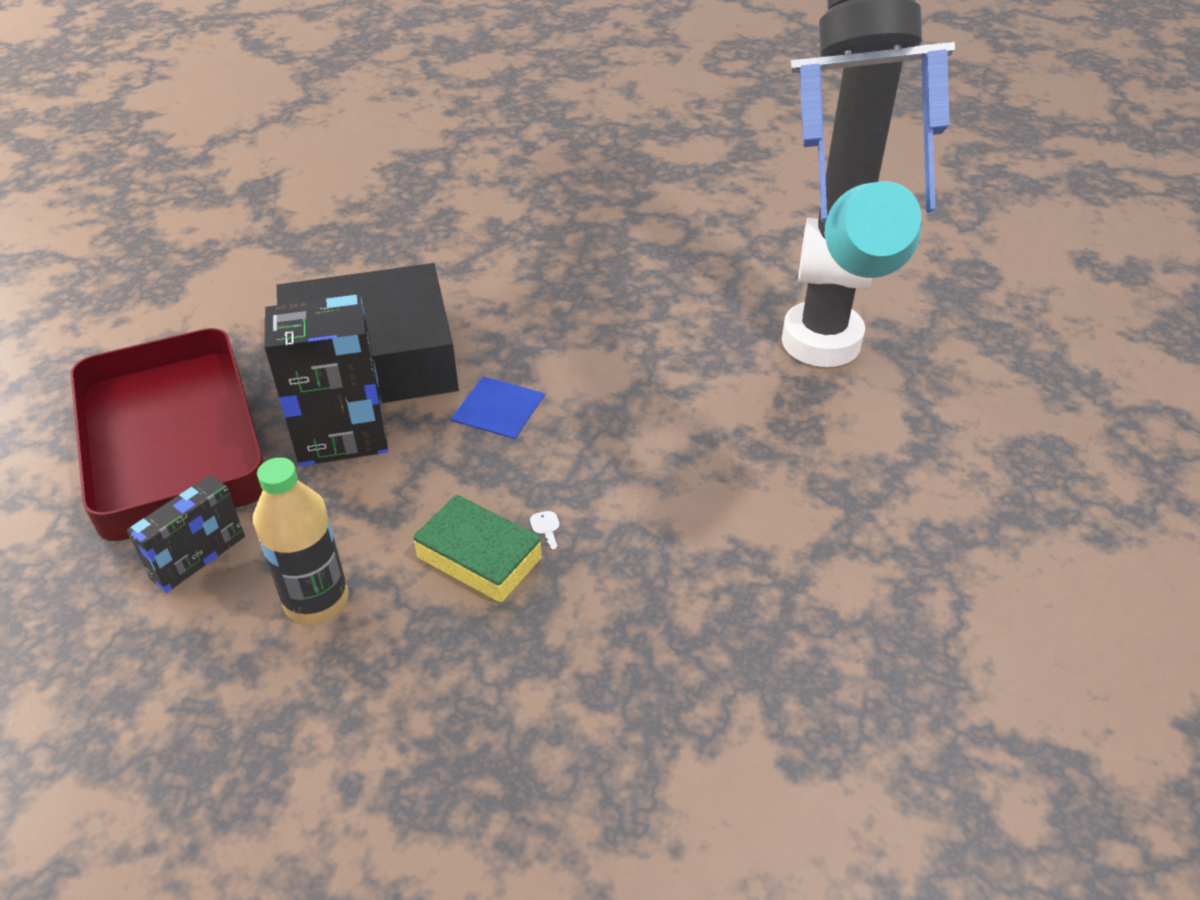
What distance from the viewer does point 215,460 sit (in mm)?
1108

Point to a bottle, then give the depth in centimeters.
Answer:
[298, 545], 88.5 centimeters

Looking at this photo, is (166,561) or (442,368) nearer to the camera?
(166,561)

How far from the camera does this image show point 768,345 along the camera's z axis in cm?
125.1

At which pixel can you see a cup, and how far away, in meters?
(873, 229), 0.730 meters

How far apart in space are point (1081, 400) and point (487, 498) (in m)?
0.679

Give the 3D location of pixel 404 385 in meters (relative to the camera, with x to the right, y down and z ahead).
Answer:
(-0.219, -0.072, 1.167)

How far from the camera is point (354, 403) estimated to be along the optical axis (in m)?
1.063

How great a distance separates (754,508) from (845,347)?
10.19 inches

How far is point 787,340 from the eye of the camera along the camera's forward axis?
1229 mm

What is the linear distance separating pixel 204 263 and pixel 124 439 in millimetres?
341

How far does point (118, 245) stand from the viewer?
1.409 meters

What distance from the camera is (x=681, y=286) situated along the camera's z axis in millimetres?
1338

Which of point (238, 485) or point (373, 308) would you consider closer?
point (238, 485)

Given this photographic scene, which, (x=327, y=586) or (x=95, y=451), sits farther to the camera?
(x=95, y=451)

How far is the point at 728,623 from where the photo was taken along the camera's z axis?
3.144 feet

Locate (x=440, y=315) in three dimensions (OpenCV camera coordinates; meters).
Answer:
(-0.181, -0.153, 1.179)

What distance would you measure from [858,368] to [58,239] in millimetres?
1079

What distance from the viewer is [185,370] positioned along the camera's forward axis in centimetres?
121.5
